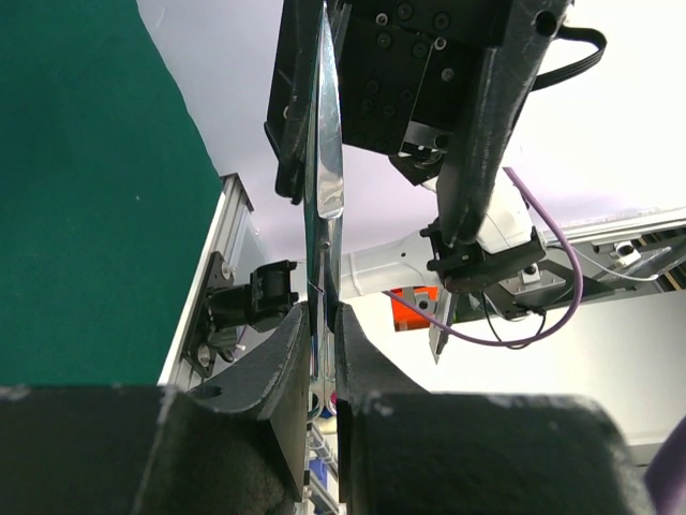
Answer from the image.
how far away is point (480, 134) from the camera in this shot
(in metres) Roughly is fine. Return JSON.
=> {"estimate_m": 0.12}
how far away is point (511, 216) from the camera in this shot
(in metres) Roughly is fine. Return JSON.
=> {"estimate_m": 0.43}
Tell which is farther away: point (308, 60) or point (353, 346). Return JSON.
=> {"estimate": "point (308, 60)"}
